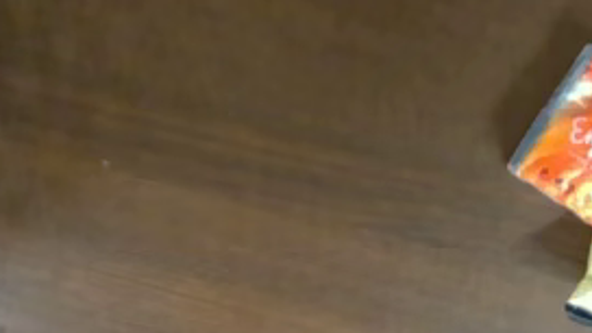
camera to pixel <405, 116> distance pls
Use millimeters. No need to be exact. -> 360 millimeters
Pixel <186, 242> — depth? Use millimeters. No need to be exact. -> 371 millimeters
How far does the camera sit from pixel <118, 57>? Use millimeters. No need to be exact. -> 361 millimeters
